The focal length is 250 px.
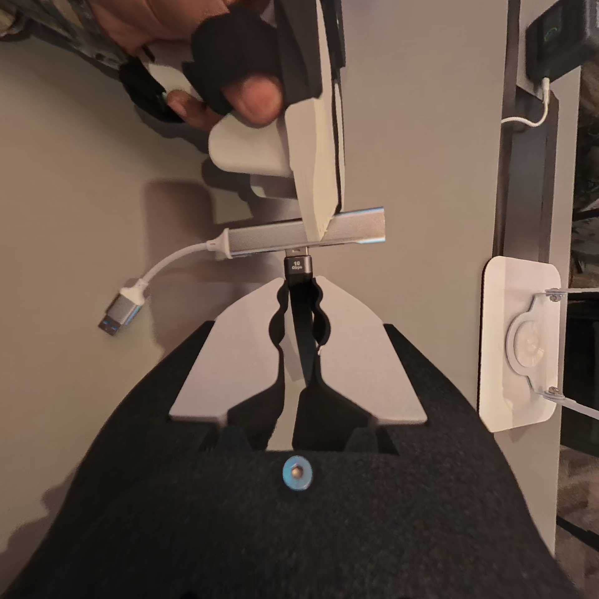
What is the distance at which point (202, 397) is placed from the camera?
67mm

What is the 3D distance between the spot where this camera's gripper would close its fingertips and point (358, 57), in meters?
0.26

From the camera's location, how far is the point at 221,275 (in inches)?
8.17

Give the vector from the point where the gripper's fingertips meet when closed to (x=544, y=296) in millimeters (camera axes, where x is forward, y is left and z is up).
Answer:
(209, -344, -6)

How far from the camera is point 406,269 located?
0.28 m

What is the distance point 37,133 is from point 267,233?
17.6cm

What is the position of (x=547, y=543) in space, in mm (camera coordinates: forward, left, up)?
(372, -368, -361)

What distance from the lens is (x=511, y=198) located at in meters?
0.34

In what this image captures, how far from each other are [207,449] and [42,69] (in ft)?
0.86

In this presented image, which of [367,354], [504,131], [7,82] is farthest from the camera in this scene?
[504,131]

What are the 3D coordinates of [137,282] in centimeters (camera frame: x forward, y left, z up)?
(17.8, 11.5, 1.2)

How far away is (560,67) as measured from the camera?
32.8cm

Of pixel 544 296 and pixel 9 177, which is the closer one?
pixel 9 177

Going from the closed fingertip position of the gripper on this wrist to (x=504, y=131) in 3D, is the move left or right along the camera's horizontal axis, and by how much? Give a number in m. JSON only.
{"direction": "right", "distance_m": 0.271}

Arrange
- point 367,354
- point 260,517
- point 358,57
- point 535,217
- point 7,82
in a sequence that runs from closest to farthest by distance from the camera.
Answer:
point 260,517 → point 367,354 → point 7,82 → point 358,57 → point 535,217

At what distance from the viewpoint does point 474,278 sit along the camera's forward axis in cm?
31.5

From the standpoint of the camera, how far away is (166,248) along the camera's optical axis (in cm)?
19.3

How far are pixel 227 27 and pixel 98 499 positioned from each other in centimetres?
14.4

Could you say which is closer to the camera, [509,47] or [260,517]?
[260,517]

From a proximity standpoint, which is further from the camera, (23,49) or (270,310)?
(23,49)

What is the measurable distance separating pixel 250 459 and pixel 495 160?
17.21 inches

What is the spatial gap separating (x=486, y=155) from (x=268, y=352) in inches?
15.66

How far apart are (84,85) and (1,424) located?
0.762 ft

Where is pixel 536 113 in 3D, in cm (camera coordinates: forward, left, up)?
(35.5, -33.5, 26.3)

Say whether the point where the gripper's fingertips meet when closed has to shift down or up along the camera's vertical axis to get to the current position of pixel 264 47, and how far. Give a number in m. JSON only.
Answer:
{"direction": "up", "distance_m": 0.085}

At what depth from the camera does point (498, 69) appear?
0.33 metres

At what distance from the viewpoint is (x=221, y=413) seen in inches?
2.49
